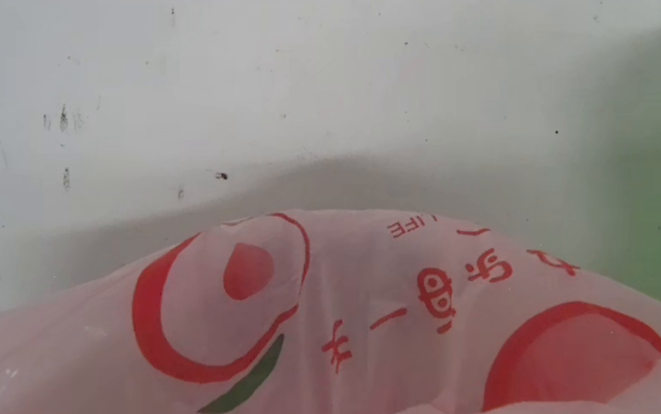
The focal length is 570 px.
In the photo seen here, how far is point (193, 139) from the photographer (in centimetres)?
34.1

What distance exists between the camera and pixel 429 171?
328mm

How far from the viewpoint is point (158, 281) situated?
194 mm

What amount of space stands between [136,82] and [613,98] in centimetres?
28.4

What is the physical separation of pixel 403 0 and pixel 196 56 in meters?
0.135

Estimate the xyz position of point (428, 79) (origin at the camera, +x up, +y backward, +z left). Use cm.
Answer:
(7.0, -35.6, -6.1)

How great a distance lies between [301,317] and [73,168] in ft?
0.677

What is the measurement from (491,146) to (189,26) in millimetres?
197

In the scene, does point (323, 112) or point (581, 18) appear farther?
point (581, 18)

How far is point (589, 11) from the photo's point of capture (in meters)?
0.377

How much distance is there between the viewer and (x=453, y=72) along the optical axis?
35.8 centimetres

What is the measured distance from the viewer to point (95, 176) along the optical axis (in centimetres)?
33.2

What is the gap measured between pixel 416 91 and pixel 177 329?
8.58 inches

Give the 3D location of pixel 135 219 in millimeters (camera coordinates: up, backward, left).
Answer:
(-8, -319, 104)

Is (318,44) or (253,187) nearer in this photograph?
(253,187)

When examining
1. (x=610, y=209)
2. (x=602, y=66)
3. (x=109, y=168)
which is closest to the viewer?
(x=610, y=209)

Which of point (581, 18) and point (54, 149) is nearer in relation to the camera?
point (54, 149)

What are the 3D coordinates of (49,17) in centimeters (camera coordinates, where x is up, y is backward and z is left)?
(10.6, -38.4, 17.1)

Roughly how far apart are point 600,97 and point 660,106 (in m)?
0.036

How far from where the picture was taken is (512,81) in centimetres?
35.4

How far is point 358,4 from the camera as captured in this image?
1.259 ft

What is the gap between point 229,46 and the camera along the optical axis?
37.1 cm

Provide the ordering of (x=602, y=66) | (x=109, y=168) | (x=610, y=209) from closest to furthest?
(x=610, y=209) → (x=109, y=168) → (x=602, y=66)
